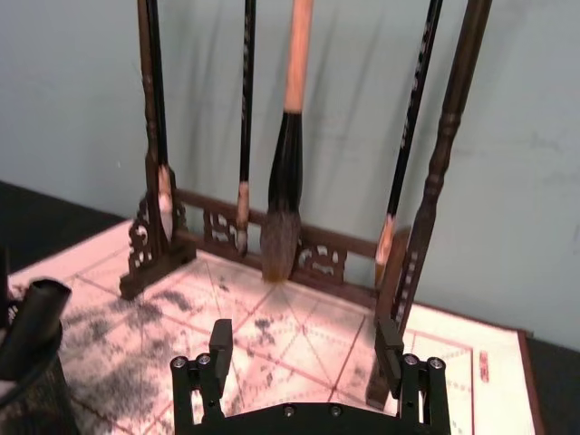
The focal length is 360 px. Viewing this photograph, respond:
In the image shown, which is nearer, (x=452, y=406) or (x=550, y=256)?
(x=452, y=406)

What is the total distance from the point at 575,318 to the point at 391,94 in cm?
27.8

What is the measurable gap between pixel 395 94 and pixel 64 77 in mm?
455

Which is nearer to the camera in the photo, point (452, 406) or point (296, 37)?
point (296, 37)

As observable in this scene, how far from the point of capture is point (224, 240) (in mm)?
348

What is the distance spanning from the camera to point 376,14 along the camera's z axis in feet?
1.053

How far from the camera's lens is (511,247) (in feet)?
1.120

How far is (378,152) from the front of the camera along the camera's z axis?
362 mm

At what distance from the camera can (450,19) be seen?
11.83 inches

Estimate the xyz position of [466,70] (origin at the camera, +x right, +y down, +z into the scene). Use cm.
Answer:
(10.5, -8.7, 20.8)

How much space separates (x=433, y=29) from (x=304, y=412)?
8.16 inches

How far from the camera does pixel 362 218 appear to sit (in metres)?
0.392

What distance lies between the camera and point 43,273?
1.283ft

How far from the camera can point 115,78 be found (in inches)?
18.34

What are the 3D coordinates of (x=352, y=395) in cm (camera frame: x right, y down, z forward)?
(5.0, 13.8, 27.4)

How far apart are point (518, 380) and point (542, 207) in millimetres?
152

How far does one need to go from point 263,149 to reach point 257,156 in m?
0.012

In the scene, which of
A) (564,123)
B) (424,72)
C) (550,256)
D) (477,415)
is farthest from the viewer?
(550,256)

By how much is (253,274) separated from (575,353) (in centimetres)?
32.3

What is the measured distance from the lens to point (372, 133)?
0.359 meters

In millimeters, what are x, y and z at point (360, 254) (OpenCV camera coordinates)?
(57, 29, 281)

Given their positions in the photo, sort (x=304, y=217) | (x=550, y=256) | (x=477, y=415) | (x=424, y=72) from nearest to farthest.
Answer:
(x=424, y=72)
(x=477, y=415)
(x=550, y=256)
(x=304, y=217)

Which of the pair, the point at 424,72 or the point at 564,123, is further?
the point at 564,123
